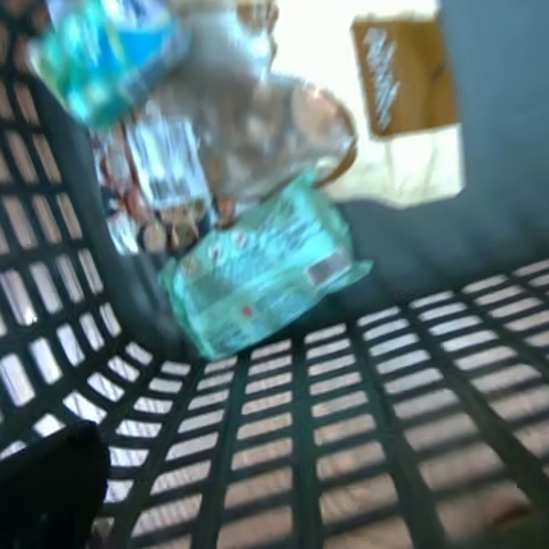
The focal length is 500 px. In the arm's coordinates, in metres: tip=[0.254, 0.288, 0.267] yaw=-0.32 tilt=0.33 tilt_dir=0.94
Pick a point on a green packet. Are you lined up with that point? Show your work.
Green packet: pixel (263, 269)
Where the gripper would land: (308, 279)
Offset right in the picture ≈ -0.028 m
Offset up in the picture ≈ 0.008 m
Picture right, in the arm's axes = (cos(yaw), sin(yaw)) = (cos(-0.32), sin(-0.32)) = (0.949, -0.315)
Picture up, in the arm's axes = (-sin(yaw), cos(yaw)) = (0.315, 0.949)
Move = offset right * picture right + offset up * picture up = -0.028 * (0.949, -0.315) + 0.008 * (0.315, 0.949) = (-0.024, 0.016) m
New position = tip + move = (0.254, 0.288) + (-0.024, 0.016) = (0.230, 0.304) m
Distance to move = sqrt((-0.024)^2 + 0.016^2) = 0.029 m
Lined up (within 0.02 m)? 0.029 >= 0.02, so no
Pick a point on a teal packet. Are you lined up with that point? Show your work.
Teal packet: pixel (118, 43)
Where the gripper would land: (308, 279)
Offset right in the picture ≈ -0.101 m
Offset up in the picture ≈ 0.131 m
Picture right, in the arm's axes = (cos(yaw), sin(yaw)) = (cos(-0.32), sin(-0.32)) = (0.949, -0.315)
Picture up, in the arm's axes = (-sin(yaw), cos(yaw)) = (0.315, 0.949)
Move = offset right * picture right + offset up * picture up = -0.101 * (0.949, -0.315) + 0.131 * (0.315, 0.949) = (-0.055, 0.156) m
New position = tip + move = (0.254, 0.288) + (-0.055, 0.156) = (0.199, 0.444) m
Distance to move = sqrt((-0.055)^2 + 0.156^2) = 0.165 m
Lined up (within 0.02 m)? 0.165 >= 0.02, so no
